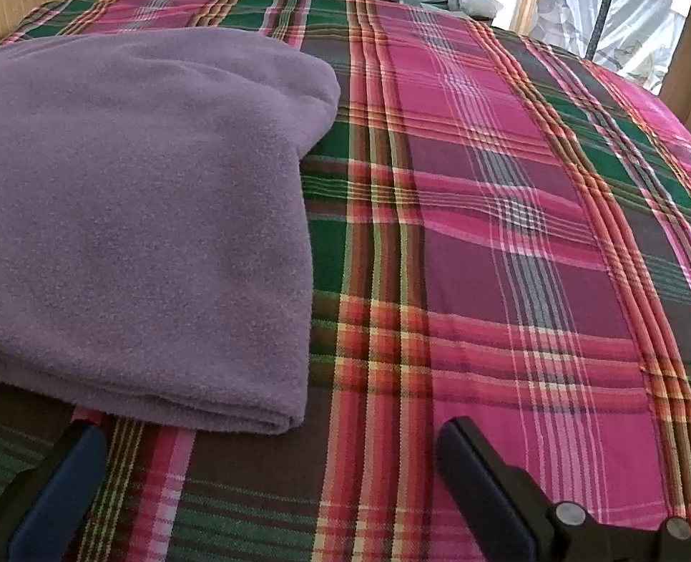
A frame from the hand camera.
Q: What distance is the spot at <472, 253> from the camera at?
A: Estimated at 16cm.
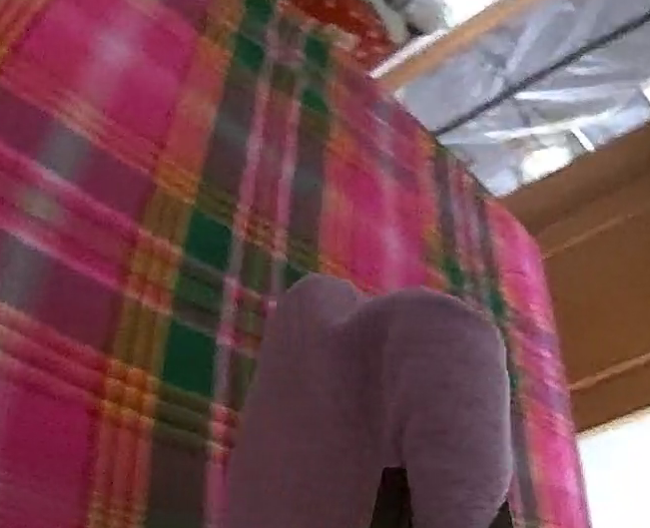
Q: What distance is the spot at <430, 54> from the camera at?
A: Estimated at 155cm.
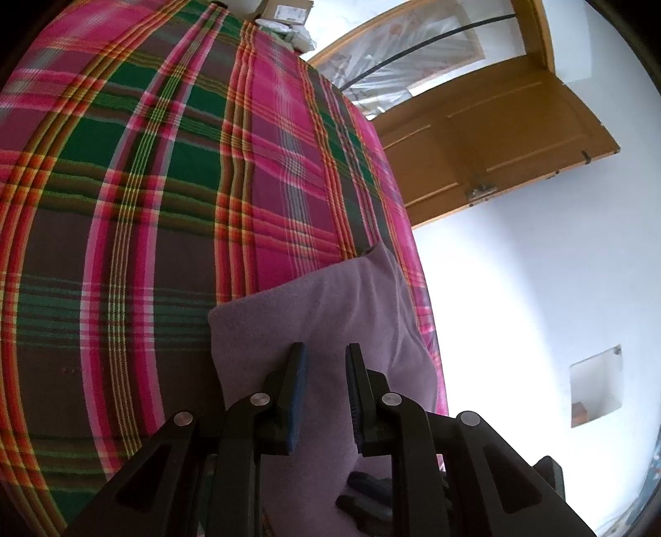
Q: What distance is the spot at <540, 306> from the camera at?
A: Estimated at 105cm.
